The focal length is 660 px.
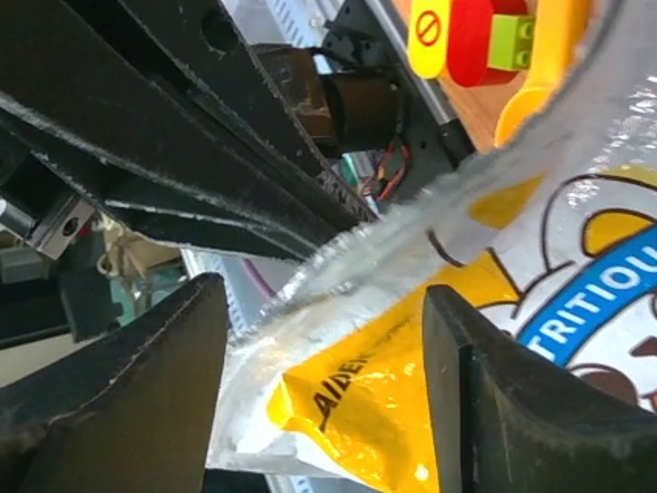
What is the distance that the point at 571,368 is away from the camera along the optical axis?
0.652 feet

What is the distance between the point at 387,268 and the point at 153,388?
83 mm

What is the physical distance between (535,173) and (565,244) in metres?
0.026

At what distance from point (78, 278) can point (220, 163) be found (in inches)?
148.83

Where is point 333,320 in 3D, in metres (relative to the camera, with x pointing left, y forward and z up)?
(-0.002, 0.198, -0.022)

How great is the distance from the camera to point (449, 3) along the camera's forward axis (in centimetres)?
41.5

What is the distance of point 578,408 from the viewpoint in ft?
0.241

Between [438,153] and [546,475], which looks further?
[438,153]

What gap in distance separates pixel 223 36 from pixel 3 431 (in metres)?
0.094

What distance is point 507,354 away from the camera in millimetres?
96

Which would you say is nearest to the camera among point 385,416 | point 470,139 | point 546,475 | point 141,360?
point 546,475

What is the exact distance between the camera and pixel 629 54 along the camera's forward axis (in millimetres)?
124

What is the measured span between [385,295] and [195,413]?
7.3 centimetres

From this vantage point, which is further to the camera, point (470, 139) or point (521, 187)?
point (470, 139)

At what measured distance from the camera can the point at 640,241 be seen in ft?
0.532

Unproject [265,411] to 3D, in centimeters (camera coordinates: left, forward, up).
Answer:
(2.1, 22.4, -5.4)

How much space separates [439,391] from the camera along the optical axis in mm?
114

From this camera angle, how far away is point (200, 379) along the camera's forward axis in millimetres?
125

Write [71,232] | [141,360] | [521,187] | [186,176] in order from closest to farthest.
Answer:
1. [141,360]
2. [186,176]
3. [521,187]
4. [71,232]

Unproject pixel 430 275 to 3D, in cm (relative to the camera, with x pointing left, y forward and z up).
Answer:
(-2.7, 17.5, -0.8)

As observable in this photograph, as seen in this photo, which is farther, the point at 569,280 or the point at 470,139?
the point at 470,139

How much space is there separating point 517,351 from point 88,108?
0.085 m

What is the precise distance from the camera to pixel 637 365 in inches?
7.54
